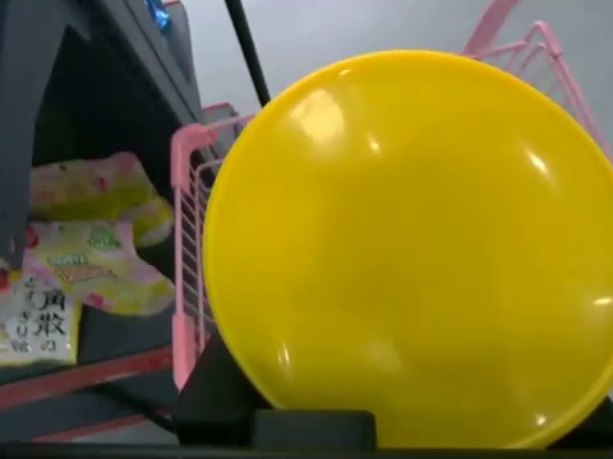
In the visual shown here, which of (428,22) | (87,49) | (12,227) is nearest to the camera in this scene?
(12,227)

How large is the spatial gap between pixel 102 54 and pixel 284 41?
4.059 ft

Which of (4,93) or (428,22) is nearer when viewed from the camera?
(4,93)

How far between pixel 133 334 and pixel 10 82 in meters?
0.436

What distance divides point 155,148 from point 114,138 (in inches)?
2.20

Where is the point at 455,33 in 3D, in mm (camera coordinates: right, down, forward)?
(562, -741, 1536)

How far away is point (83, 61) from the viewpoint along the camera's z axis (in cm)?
49.4

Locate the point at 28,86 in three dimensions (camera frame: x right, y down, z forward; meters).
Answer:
(-0.202, -0.105, 0.317)

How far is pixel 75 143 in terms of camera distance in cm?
59.1

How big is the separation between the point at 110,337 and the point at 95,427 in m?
0.504

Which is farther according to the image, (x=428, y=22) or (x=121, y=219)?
(x=428, y=22)

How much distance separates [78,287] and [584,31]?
1.754 meters

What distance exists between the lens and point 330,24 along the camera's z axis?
160.6 cm

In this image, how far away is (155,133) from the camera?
0.620m

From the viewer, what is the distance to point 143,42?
542mm

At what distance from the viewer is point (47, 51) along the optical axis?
35.1cm

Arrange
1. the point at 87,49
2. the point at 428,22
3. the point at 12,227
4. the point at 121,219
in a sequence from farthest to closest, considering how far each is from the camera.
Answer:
the point at 428,22
the point at 121,219
the point at 87,49
the point at 12,227

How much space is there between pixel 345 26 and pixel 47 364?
146.9cm

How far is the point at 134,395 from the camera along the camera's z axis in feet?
3.313

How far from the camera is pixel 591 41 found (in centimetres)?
141.4

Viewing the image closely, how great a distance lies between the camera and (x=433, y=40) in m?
1.534

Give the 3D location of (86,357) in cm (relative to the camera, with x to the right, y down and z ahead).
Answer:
(-32.7, 19.2, 64.1)

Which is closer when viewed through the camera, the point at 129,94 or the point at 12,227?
the point at 12,227
